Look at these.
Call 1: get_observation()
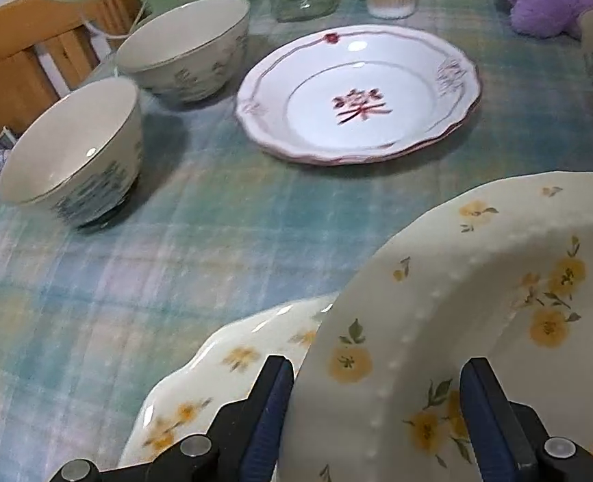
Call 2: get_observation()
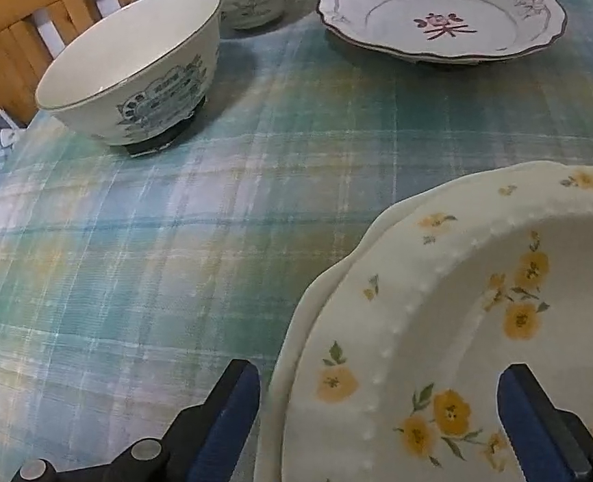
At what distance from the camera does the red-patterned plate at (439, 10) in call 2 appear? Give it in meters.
roughly 0.285 m
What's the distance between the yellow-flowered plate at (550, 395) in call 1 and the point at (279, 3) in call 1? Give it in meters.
roughly 0.449 m
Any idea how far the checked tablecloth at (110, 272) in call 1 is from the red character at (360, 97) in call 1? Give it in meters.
roughly 0.225 m
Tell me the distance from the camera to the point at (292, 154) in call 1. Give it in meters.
roughly 0.250 m
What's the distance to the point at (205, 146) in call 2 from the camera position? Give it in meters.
roughly 0.251 m
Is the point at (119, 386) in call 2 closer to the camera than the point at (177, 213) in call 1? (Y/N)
Y
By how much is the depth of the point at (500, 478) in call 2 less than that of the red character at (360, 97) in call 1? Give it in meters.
0.199 m
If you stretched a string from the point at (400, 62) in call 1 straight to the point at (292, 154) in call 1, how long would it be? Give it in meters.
roughly 0.148 m
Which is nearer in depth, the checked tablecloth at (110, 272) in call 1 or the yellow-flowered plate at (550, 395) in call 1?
the yellow-flowered plate
